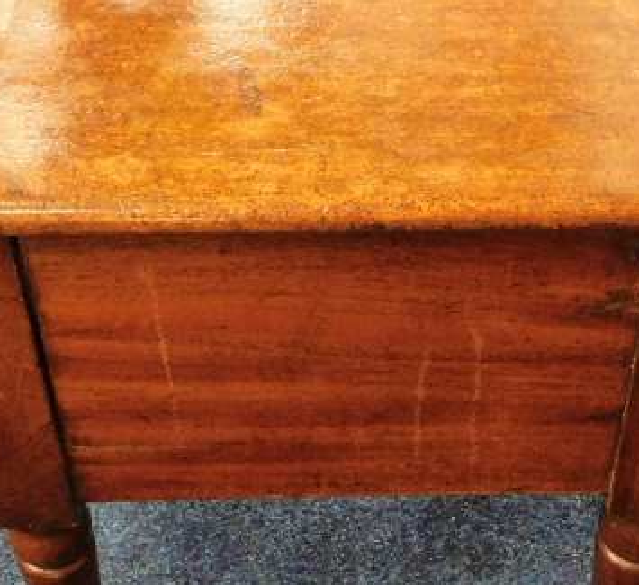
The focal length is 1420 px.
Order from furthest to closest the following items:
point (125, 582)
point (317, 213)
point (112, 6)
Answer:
1. point (125, 582)
2. point (112, 6)
3. point (317, 213)

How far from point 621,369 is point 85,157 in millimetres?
364

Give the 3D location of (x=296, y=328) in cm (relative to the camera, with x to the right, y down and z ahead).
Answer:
(-1, 2, 89)

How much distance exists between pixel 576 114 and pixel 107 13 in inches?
12.5

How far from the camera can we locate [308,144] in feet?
2.75

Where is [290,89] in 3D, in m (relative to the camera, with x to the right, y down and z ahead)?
(-0.02, -0.13, 0.88)

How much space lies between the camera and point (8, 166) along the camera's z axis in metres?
0.83

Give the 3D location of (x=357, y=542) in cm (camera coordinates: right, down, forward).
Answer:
(3, 23, 129)

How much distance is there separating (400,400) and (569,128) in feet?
0.71

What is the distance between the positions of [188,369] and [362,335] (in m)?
0.12

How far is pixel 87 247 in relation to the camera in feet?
2.77

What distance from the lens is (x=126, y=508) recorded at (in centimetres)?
133

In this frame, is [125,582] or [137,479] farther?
[125,582]

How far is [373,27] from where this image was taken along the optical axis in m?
0.93

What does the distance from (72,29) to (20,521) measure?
13.5 inches

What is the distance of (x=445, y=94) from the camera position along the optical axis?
2.88 feet

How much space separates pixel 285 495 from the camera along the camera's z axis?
3.31 feet

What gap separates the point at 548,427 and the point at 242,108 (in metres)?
0.30

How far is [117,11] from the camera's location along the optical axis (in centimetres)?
95

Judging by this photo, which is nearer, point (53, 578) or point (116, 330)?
point (116, 330)

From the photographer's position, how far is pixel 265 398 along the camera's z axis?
938 millimetres

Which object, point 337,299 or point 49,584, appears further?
point 49,584

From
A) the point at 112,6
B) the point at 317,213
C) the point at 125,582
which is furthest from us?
the point at 125,582
